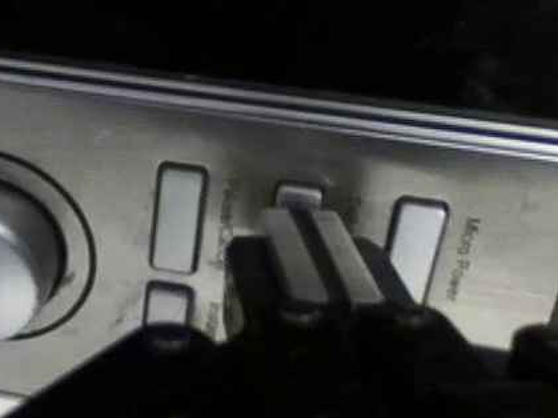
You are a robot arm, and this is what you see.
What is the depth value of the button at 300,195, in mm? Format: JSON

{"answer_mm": 182}

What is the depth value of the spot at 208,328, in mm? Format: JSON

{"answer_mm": 199}

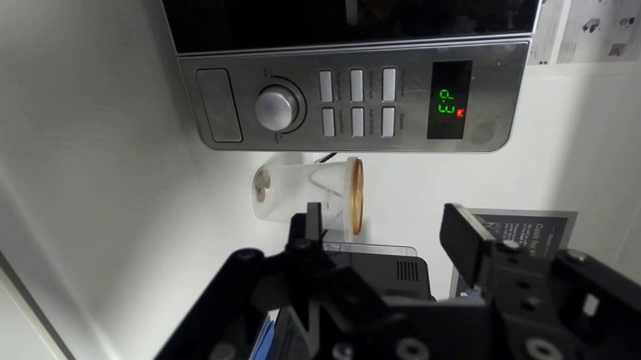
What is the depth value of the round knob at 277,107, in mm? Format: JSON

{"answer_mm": 266}

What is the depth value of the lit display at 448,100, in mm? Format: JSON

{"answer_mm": 244}

